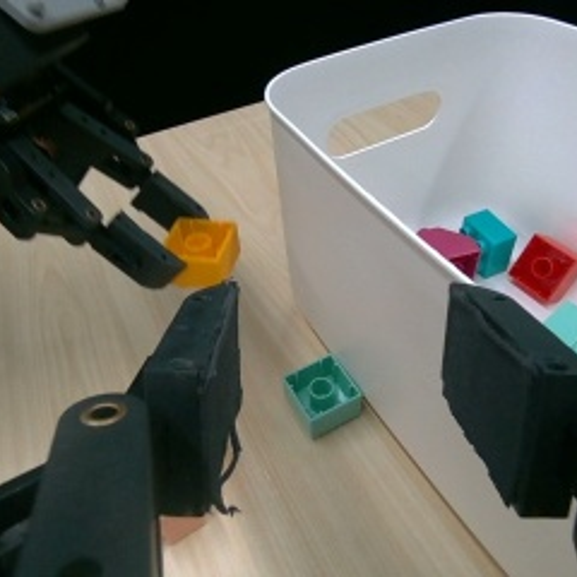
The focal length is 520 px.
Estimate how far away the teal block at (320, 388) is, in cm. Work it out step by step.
True size: about 3.5 cm
Edge pixels: (310, 367), (340, 425)
Apparent size = sqrt((340 - 310)^2 + (425 - 367)^2) = 65 px
Distance from the camera = focal length * true size / apparent size = 520 * 3.5 / 65 = 28.0 cm
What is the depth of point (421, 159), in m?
0.346
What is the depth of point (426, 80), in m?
0.307
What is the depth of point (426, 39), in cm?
29.0
